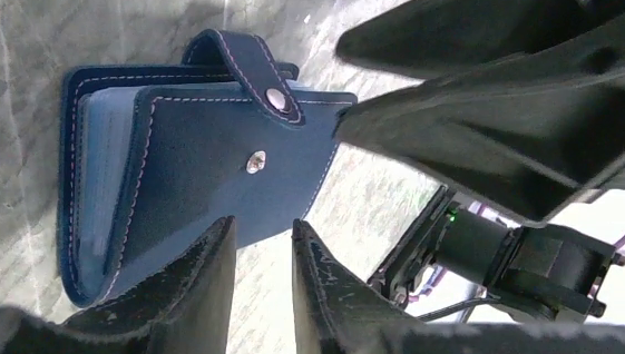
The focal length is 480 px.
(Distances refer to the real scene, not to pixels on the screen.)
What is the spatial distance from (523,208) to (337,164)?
11.9cm

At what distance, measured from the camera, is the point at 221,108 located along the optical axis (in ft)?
0.451

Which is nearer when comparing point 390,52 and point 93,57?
point 93,57

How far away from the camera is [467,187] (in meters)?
0.175

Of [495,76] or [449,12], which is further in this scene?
[449,12]

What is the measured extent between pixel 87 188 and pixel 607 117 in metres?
0.157

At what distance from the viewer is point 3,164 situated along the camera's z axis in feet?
0.401

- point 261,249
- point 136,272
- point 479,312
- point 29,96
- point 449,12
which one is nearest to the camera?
point 29,96

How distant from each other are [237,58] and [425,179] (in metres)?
0.304

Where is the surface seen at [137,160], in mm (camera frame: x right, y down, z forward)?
(-46, -4, 122)

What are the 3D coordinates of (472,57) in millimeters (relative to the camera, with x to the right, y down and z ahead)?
(64, -48, 196)

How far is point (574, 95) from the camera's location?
149 mm

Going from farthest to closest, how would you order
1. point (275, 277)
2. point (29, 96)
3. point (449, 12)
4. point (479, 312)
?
point (479, 312) > point (275, 277) > point (449, 12) > point (29, 96)

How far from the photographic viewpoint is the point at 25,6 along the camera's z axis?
4.41 inches

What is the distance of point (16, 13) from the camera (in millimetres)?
111

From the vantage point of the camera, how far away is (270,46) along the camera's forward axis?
0.192 m

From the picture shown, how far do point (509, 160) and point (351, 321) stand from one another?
12.0 centimetres

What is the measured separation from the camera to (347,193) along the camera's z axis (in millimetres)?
303

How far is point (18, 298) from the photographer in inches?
5.55

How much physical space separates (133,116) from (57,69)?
0.028 m

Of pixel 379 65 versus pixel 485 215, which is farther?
pixel 485 215

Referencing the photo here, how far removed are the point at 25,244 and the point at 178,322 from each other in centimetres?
9.3

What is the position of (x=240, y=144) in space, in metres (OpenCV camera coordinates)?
(-0.023, -0.011, 0.153)
